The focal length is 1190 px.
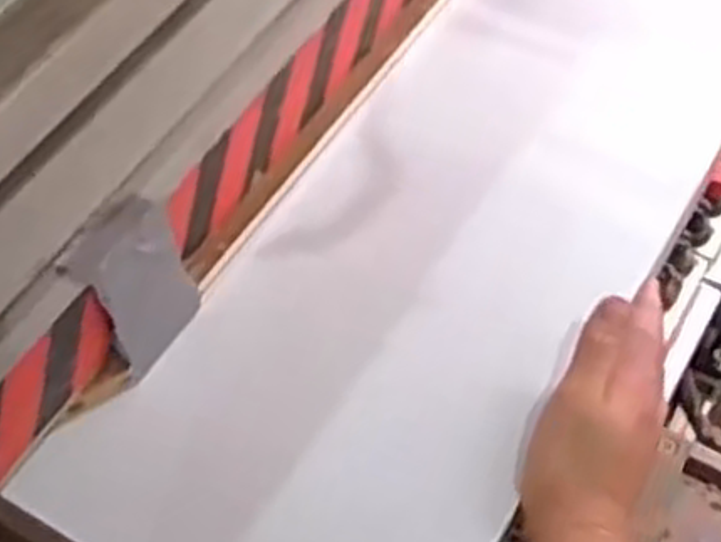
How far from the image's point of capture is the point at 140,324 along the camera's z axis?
1.828ft

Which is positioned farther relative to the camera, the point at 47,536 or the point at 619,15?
the point at 619,15

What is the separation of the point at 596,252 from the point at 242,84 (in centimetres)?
20.6

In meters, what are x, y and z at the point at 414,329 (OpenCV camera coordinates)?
(0.027, 0.030, 0.599)

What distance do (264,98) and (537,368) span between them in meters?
0.189

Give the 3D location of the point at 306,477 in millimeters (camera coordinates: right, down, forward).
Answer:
(-25, 94, 542)

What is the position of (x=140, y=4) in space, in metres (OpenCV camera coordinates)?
(-0.084, -0.102, 0.451)

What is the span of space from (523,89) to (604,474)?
250 millimetres

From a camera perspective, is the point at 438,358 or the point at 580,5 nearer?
the point at 438,358

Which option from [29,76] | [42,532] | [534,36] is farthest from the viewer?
[534,36]

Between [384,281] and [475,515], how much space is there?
13.8 centimetres

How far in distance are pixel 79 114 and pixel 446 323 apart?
9.15 inches

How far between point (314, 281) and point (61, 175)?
0.606 ft

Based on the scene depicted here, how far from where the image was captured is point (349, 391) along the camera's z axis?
0.575 metres

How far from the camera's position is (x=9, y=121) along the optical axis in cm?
41.2

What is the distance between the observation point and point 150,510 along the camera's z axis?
0.531m

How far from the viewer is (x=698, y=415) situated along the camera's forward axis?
1101mm

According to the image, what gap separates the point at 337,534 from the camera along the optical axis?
20.67 inches

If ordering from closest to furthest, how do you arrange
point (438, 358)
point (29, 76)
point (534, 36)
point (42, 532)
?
point (29, 76) → point (42, 532) → point (438, 358) → point (534, 36)

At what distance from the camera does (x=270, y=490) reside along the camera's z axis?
53.8cm

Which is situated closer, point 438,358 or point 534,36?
point 438,358

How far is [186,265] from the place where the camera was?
1.900 ft

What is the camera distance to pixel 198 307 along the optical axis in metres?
0.587
